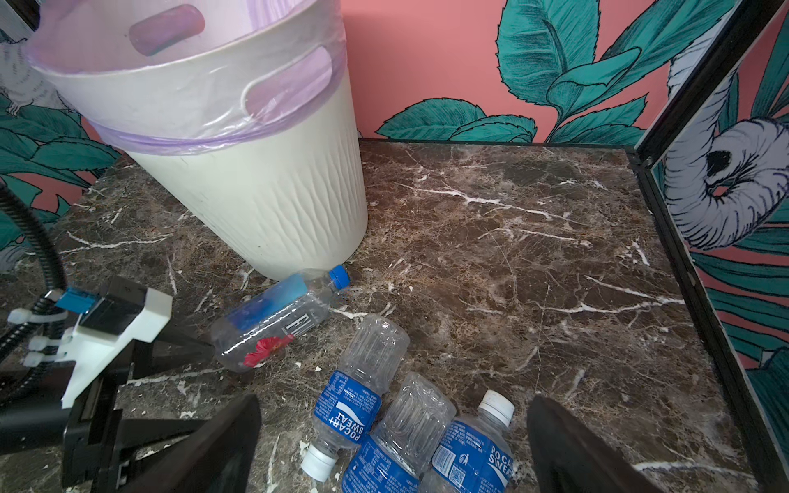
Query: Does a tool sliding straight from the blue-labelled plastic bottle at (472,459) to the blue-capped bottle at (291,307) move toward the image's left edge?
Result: Yes.
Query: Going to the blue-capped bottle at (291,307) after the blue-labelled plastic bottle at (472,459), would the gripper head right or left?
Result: Left.
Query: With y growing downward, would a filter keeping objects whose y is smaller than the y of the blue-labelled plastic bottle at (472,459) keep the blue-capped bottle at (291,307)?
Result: Yes.
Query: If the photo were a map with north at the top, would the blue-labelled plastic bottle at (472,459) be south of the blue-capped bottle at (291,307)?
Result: Yes.
